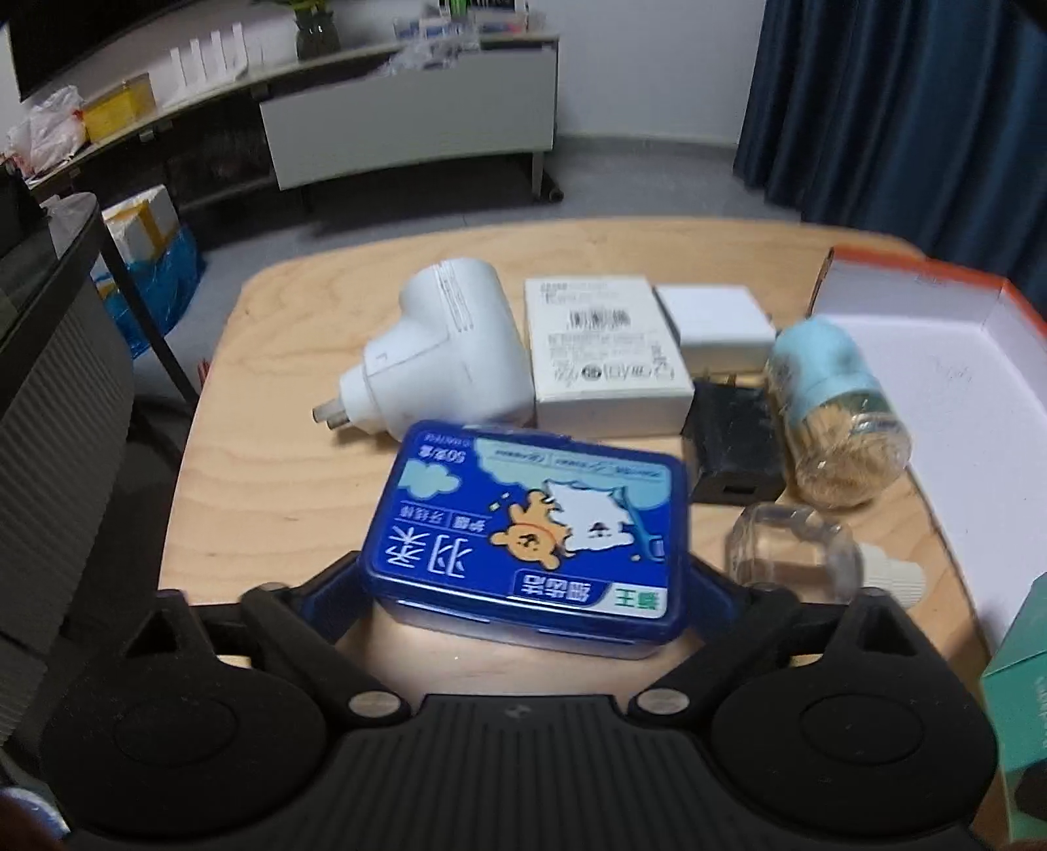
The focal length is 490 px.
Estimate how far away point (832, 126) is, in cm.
86.1
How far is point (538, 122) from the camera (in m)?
0.858
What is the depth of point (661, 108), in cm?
124.9
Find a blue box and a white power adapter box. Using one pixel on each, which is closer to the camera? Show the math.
Blue box: pixel (521, 536), depth ≈ 12.5 cm
White power adapter box: pixel (608, 370), depth ≈ 17.5 cm
Compare the depths: 12.5 < 17.5
Closer: blue box
